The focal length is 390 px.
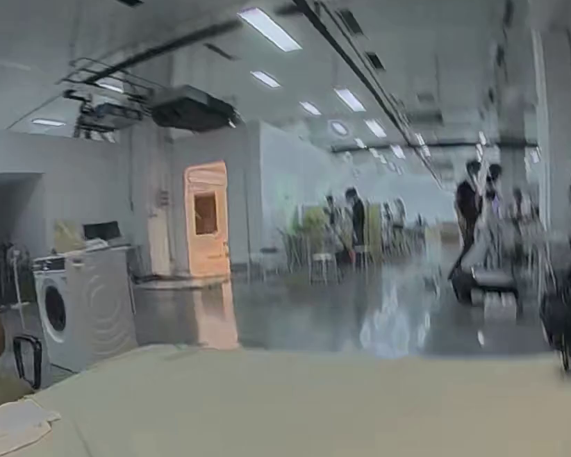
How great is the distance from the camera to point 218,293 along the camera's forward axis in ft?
19.303

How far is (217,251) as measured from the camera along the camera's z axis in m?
8.154

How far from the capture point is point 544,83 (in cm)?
501.2

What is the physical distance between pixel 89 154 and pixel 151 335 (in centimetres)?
541.7

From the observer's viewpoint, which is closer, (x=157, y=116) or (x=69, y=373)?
(x=69, y=373)

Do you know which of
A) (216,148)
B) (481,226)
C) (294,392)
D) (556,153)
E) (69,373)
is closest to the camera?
(294,392)

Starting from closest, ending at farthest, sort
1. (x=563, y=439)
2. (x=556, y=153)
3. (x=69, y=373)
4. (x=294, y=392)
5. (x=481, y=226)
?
(x=563, y=439)
(x=294, y=392)
(x=69, y=373)
(x=481, y=226)
(x=556, y=153)

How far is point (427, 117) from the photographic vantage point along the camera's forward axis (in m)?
7.856

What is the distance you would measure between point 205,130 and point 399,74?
4245 millimetres

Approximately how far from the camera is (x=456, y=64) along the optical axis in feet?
24.760

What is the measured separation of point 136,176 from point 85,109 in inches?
69.64

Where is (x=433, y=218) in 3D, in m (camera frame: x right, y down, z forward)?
(2.812, -0.249, 7.263)

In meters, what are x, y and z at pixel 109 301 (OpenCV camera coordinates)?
(-1.333, 0.471, 2.787)

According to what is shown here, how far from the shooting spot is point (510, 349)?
2.322m

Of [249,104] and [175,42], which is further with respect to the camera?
[249,104]

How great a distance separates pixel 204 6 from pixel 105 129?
10.361ft

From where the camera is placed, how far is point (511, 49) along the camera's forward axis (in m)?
6.154

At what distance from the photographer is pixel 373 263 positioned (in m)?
7.090

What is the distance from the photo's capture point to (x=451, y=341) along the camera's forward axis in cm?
268.3

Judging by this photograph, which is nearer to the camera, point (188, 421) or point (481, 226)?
point (188, 421)

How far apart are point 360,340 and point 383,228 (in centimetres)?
456.7

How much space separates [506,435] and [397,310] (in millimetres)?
3415

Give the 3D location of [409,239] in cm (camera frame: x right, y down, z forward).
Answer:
(229.2, 18.4, 711.4)
